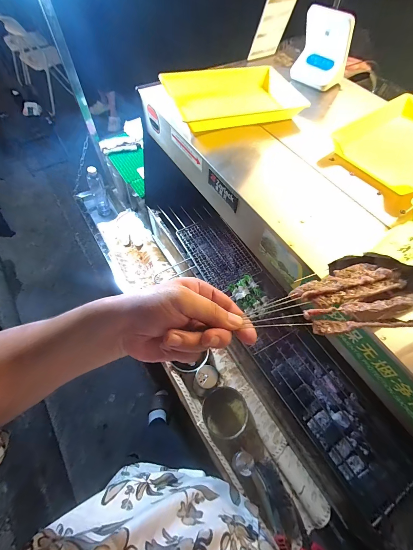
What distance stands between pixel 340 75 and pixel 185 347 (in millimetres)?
802

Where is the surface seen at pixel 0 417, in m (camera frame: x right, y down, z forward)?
(-0.195, 0.135, 0.236)

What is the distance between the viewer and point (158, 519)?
290 mm

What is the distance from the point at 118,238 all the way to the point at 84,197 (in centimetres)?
27.6

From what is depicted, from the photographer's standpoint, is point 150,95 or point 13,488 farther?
point 13,488

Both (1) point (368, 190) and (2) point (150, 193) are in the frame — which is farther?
(2) point (150, 193)

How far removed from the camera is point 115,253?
102.2 cm

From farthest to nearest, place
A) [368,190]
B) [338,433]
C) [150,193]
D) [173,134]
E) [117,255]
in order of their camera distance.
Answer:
[117,255], [150,193], [338,433], [173,134], [368,190]

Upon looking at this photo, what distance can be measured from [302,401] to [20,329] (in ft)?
2.244

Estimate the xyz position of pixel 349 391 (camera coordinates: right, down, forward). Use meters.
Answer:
(0.406, 0.330, 0.706)

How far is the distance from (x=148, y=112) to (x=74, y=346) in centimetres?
62.4

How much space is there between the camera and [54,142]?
2.251 meters

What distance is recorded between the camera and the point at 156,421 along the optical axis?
121.0 cm

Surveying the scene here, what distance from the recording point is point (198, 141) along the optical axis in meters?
0.532

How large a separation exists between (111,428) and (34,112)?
2.178 metres

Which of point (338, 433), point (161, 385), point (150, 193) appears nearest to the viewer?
point (338, 433)

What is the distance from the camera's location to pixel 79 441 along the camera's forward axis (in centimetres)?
119.5

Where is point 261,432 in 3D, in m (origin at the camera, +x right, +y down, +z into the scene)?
(0.161, 0.460, 0.726)

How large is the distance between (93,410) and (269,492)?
948 millimetres

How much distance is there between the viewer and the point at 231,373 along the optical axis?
813 millimetres

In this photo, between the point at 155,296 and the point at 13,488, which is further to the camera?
the point at 13,488

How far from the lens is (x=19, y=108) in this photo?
6.245 feet

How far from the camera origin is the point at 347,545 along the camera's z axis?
2.194 ft
